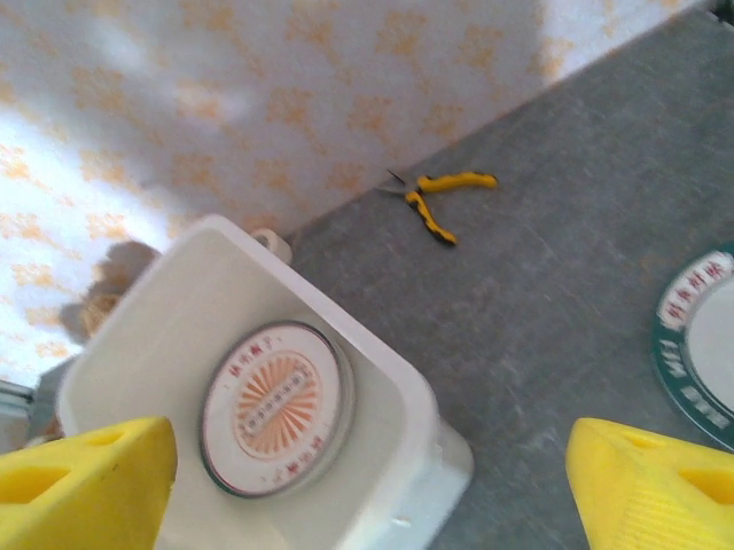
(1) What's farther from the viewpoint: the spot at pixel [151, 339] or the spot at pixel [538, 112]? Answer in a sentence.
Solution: The farther one is the spot at pixel [538, 112].
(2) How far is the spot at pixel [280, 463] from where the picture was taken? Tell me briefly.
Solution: About 43.1 cm from the camera.
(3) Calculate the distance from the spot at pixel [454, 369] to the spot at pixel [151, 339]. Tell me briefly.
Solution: Roughly 30.6 cm.
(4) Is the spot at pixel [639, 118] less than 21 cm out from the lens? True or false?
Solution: false
